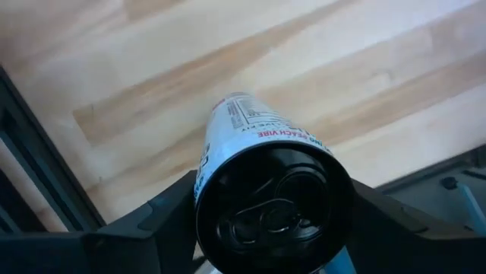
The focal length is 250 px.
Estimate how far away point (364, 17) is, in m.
0.219
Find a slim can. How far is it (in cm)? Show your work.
Position in the image: (274, 191)
Edges: (195, 183), (351, 183)
Size in the image = 351 − 195 = 156 px
Actual size ≈ 5.5 cm
Depth = focal length × actual size ÷ size in the image = 250 × 5.5 ÷ 156 = 8.8 cm
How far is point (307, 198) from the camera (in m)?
0.088
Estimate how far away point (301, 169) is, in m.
0.085
